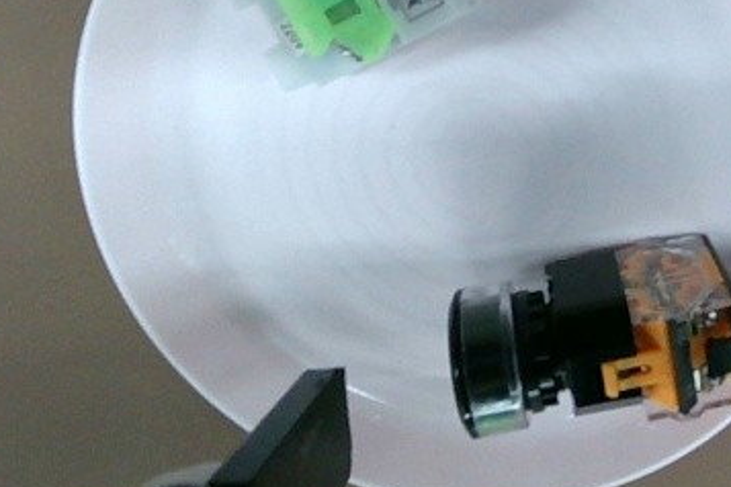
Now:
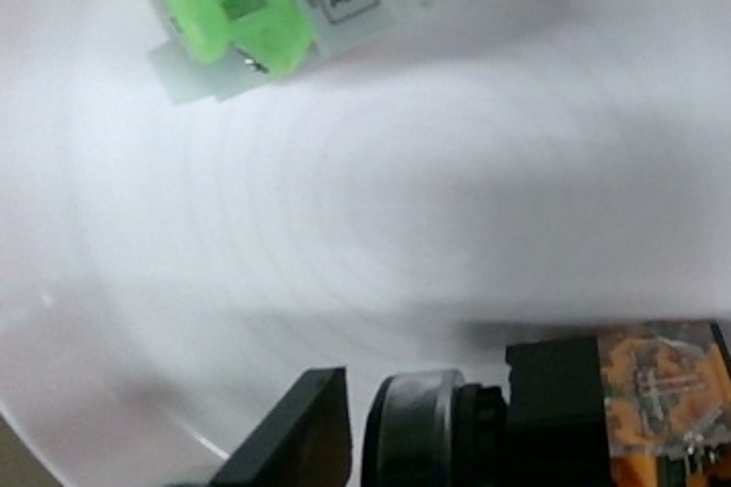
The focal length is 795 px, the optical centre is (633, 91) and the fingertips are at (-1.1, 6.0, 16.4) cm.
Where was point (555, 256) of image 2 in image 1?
[578, 191]
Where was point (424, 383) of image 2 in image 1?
[488, 291]
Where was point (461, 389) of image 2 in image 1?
[515, 294]
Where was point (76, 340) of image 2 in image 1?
[195, 276]
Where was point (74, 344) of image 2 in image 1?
[194, 279]
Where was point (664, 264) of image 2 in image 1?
[661, 191]
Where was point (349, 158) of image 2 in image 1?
[412, 126]
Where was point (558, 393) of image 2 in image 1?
[589, 289]
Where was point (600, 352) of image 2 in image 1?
[618, 261]
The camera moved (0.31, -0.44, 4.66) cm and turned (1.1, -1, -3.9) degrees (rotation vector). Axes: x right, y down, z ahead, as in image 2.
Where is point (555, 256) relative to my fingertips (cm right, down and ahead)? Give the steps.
In image 1: (578, 191)
Lens distortion: small
Corrected for the turn = (578, 191) rotated by (-1.1, 1, 3.9) degrees = (585, 203)
Disparity in y = 203 - 256 = -53 px
Pixels from centre = 203 - 91 = 112 px
Depth = (focal length × move down - pixels from centre × move ahead) / disparity = (795 × (-0.44) - 112 × 4.66) / (-53) = (-349.8 - 521.92) / (-53) = -871.72 / (-53) = 16.4 cm
Right of the camera = (x - centre x) × depth / focal length = (555 - 633) × 16.4 / 795 = -1.6 cm
Down from the camera = (y - centre y) × depth / focal length = (256 - 91) × 16.4 / 795 = 3.4 cm
Offset = (right, down, depth) - fingertips = (-1.6, 3.4, 16.4) - (-1.1, 6.0, 16.4) = (-0.5, -2.6, 0.0) cm
Is that point where the fingertips would close? no
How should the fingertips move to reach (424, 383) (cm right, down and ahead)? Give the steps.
In image 1: (488, 291)
Lens distortion: small
Corrected for the turn = (488, 291) rotated by (-1.1, 1, 3.9) degrees = (488, 297)
Disparity in y = 297 - 383 = -86 px
Pixels from centre = 297 - 91 = 206 px
Depth = (focal length × move down - pixels from centre × move ahead) / disparity = (795 × (-0.44) - 206 × 4.66) / (-86) = (-349.8 - 959.96) / (-86) = -1309.76 / (-86) = 15.2 cm
Right of the camera = (x - centre x) × depth / focal length = (424 - 633) × 15.2 / 795 = -4.0 cm
Down from the camera = (y - centre y) × depth / focal length = (383 - 91) × 15.2 / 795 = 5.6 cm
Offset = (right, down, depth) - fingertips = (-4.0, 5.6, 15.2) - (-1.1, 6.0, 16.4) = (-2.9, -0.4, -1.2) cm
Is that point where the fingertips would close? maybe
